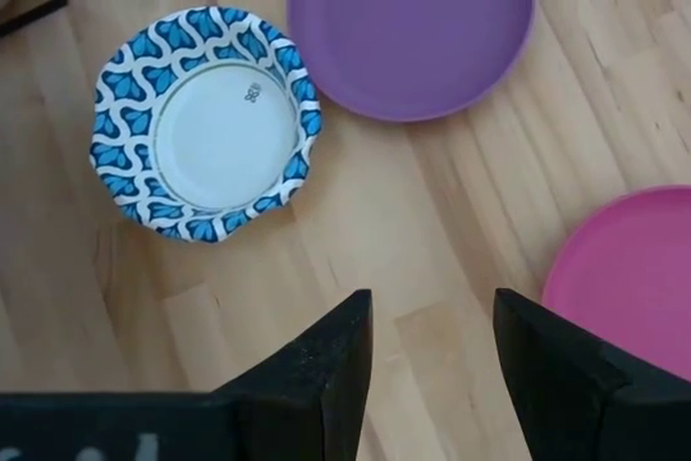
fingertips to the magenta plate at (681, 273) under 20 cm? (Y/N)
=> N
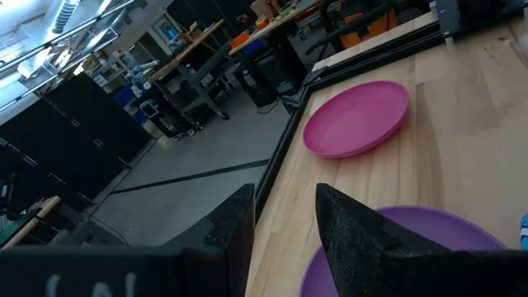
fingertips to the magenta plate at (360, 116) under 57 cm? (Y/N)
=> Y
